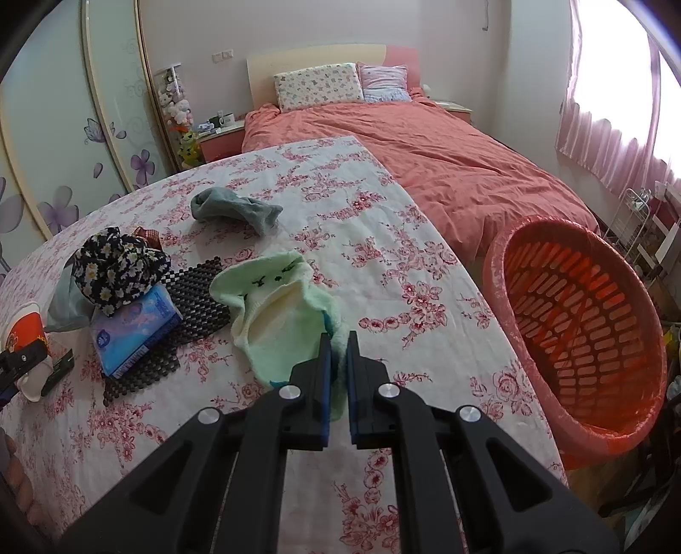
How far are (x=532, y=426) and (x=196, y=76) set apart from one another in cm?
262.0

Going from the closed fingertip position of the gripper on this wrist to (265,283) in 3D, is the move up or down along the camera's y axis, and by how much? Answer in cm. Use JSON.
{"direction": "up", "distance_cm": 3.3}

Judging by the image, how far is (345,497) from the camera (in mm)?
92

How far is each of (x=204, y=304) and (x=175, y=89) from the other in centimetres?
229.7

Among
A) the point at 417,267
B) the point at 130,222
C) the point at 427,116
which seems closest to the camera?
the point at 417,267

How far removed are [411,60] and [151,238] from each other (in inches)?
101.92

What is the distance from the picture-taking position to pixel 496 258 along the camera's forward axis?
0.201 meters

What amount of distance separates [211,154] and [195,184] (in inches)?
72.18

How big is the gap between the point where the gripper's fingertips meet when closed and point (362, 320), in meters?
0.036

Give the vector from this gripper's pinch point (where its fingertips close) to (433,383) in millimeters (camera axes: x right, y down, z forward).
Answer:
(51, 21, 0)

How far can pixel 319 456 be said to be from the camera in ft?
0.352

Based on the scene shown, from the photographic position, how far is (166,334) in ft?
0.503

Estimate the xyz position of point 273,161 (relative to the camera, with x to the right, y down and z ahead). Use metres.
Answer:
(-0.095, -0.170, 0.345)

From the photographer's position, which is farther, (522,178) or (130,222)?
(522,178)

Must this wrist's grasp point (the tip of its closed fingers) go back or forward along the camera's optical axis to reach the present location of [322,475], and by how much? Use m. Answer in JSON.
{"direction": "back", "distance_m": 0.029}

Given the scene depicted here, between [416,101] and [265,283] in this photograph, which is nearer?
[265,283]

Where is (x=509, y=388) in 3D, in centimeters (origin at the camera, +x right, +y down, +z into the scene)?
(10.0, 6.4, 11.9)

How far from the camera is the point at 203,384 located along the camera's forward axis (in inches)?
5.28

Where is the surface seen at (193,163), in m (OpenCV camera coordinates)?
(-1.289, -1.015, 1.898)

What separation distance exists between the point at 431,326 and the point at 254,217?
15.8 cm

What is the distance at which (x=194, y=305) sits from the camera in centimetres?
17.4

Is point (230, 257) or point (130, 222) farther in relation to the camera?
point (130, 222)

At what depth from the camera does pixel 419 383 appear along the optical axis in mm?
130

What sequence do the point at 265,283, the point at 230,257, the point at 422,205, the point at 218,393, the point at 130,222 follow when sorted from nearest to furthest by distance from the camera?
the point at 218,393 < the point at 265,283 < the point at 230,257 < the point at 130,222 < the point at 422,205

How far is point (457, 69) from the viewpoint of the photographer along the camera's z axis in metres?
1.832

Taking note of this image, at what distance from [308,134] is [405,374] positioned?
54.18 inches

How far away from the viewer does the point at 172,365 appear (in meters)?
0.141
